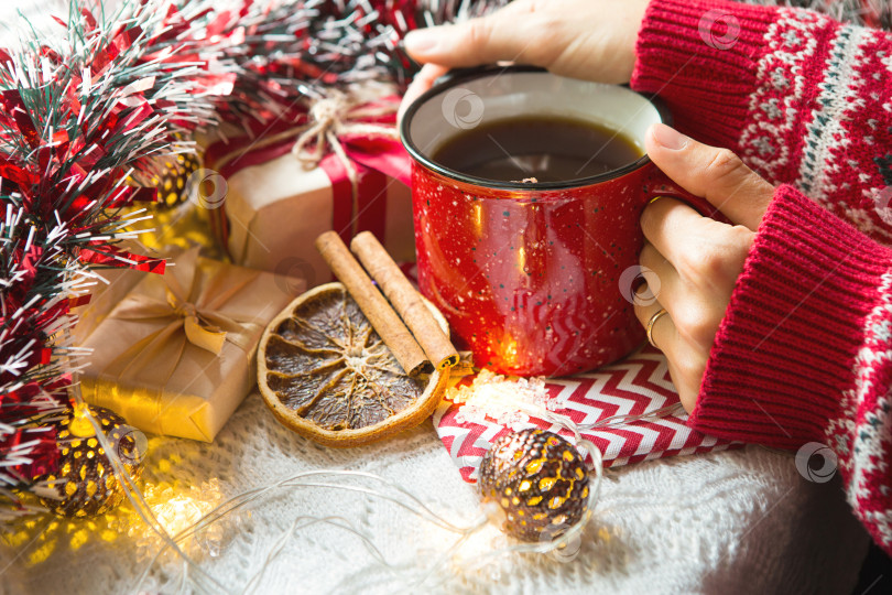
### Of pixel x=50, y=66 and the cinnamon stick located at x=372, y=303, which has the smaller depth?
Pixel x=50, y=66

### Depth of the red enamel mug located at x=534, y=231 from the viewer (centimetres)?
31.1 centimetres

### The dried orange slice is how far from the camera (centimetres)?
34.1 centimetres

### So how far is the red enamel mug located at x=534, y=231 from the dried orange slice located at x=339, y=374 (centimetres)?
8.3 centimetres

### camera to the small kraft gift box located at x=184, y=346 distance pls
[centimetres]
34.2 centimetres

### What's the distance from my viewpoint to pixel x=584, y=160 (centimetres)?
36.0 centimetres

